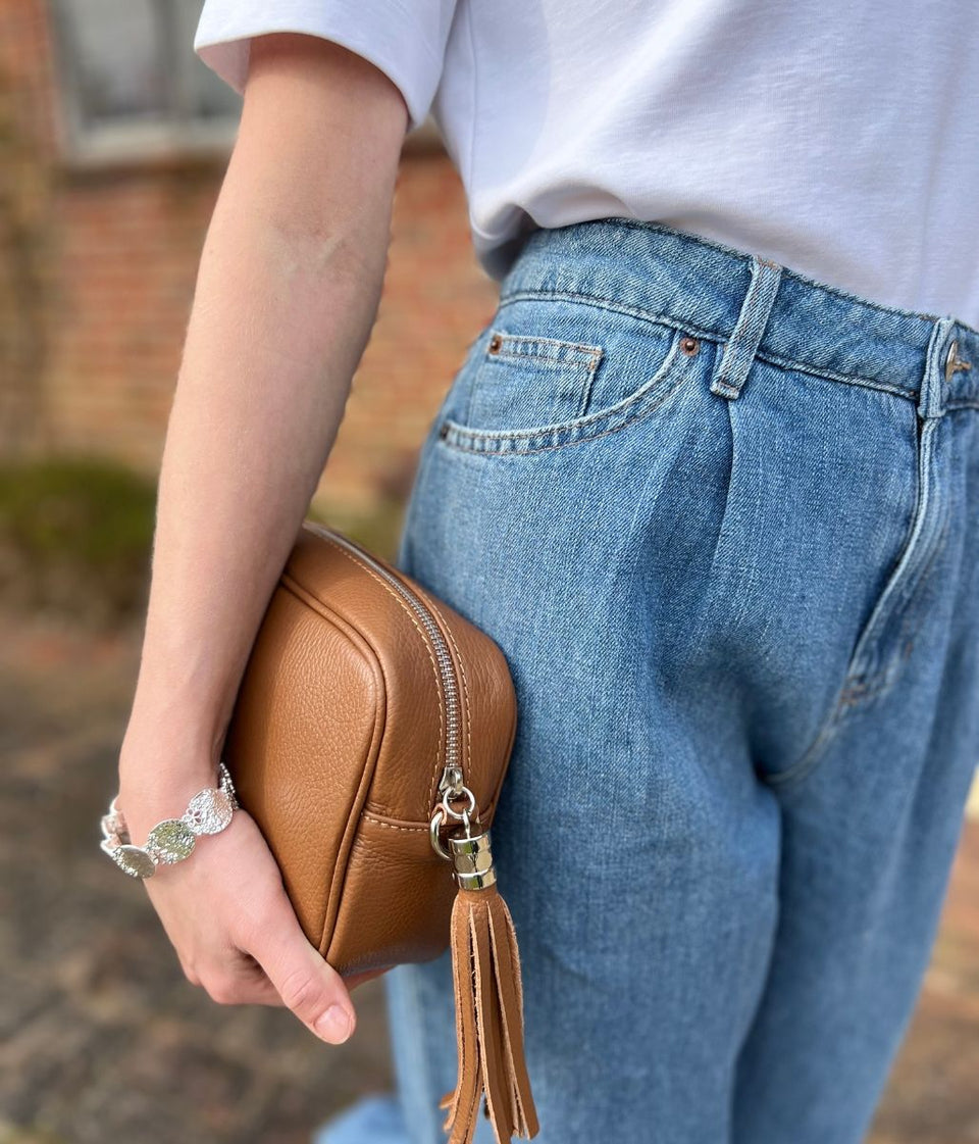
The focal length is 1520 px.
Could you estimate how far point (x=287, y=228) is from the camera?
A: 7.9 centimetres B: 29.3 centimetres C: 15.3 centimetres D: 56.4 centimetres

D

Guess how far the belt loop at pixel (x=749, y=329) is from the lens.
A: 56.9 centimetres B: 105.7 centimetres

A

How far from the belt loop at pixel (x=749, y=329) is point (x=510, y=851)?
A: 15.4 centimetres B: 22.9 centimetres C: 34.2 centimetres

B

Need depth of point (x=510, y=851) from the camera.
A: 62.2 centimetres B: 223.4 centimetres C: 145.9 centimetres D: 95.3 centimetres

A

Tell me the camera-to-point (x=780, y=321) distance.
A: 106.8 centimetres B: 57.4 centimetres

B

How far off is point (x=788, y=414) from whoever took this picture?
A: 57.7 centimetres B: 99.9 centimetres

A

